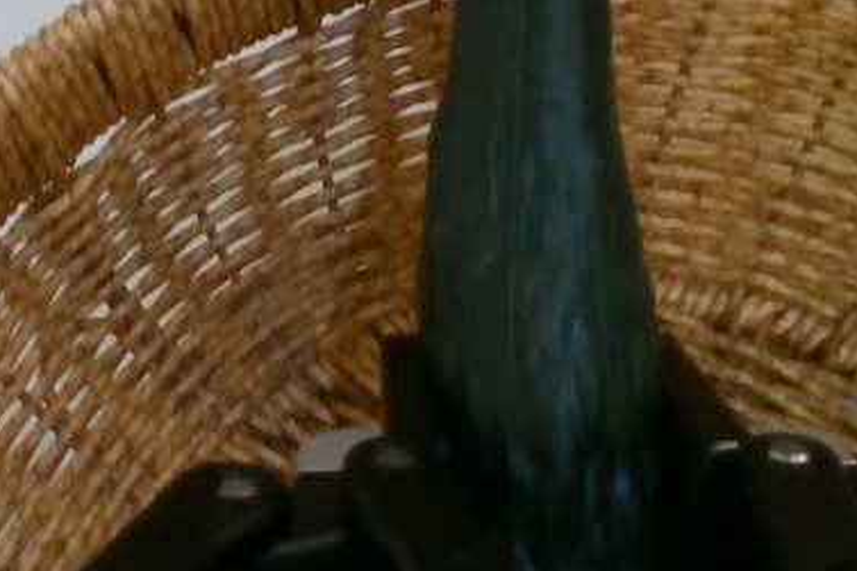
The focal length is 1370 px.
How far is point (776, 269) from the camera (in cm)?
25.0
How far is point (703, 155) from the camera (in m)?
0.250
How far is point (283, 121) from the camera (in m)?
0.240
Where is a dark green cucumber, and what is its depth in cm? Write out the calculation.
Position in the image: (539, 324)
Endpoints: (427, 200), (628, 176)
Span in pixels = √((628 - 427)² + (200 - 176)²) = 202 px
Physical span ≈ 2.5 cm
Distance from the camera = focal length × physical span / span in pixels = 1370 × 2.5 / 202 = 17.0 cm
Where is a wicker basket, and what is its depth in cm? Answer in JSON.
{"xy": [69, 330], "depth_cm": 23.5}
